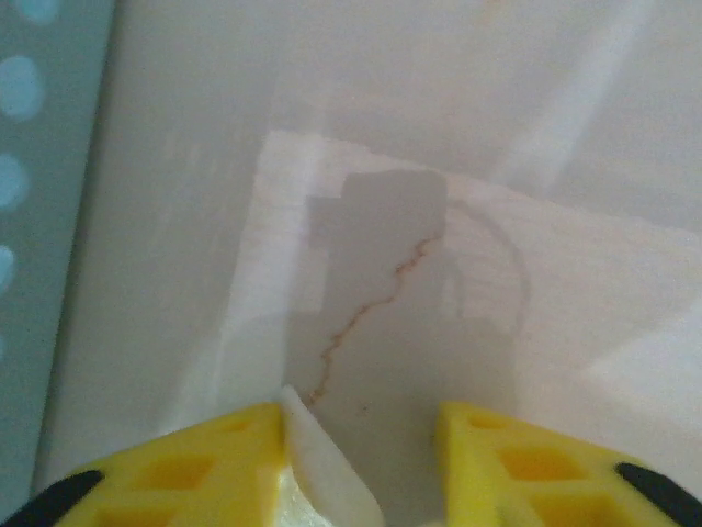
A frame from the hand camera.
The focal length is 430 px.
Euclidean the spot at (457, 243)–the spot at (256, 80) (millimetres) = 53
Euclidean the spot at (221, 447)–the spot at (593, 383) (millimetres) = 76
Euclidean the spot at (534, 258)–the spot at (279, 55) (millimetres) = 67
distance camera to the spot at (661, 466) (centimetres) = 9
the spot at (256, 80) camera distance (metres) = 0.09
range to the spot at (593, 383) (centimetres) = 9
